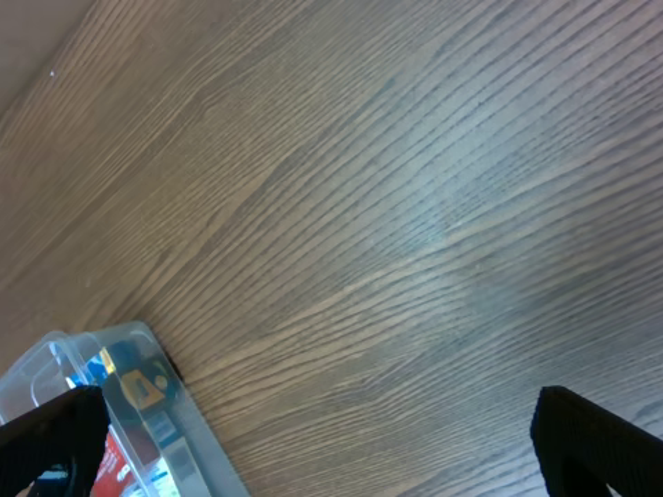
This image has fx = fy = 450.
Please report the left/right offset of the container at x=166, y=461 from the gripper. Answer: 13.1cm to the left, more or less.
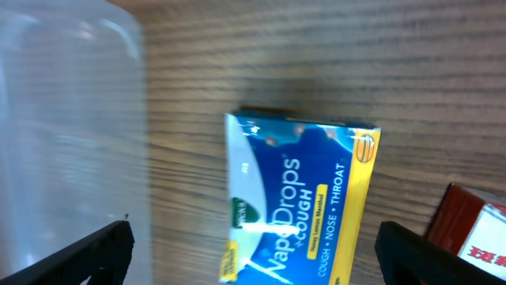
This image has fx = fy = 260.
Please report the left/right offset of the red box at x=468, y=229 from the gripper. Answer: 11.7cm to the right, more or less.
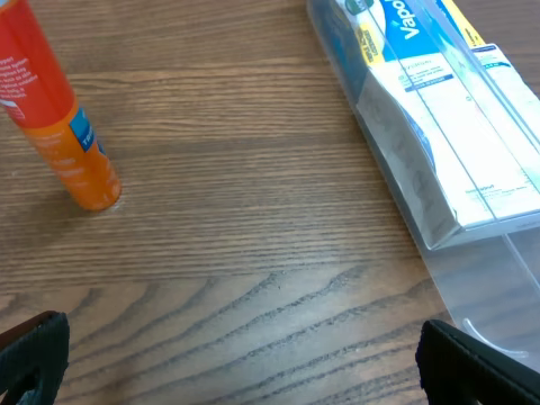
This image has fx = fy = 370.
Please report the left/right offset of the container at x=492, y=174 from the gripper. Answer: 12.3cm to the right, more or less.
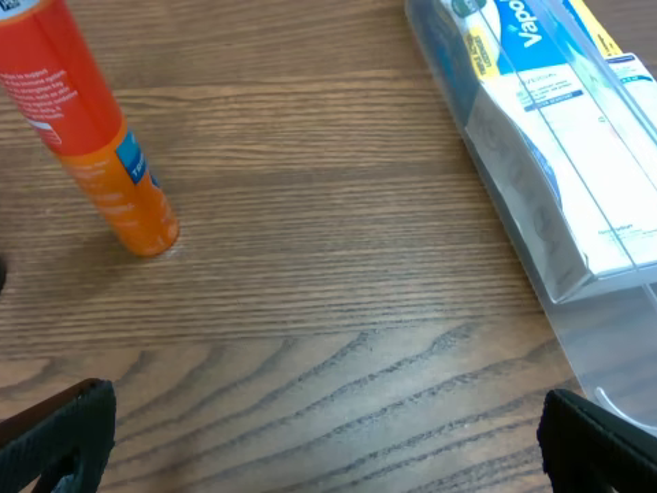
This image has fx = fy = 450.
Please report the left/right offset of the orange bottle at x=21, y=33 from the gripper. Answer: 8.1cm to the left, more or less.
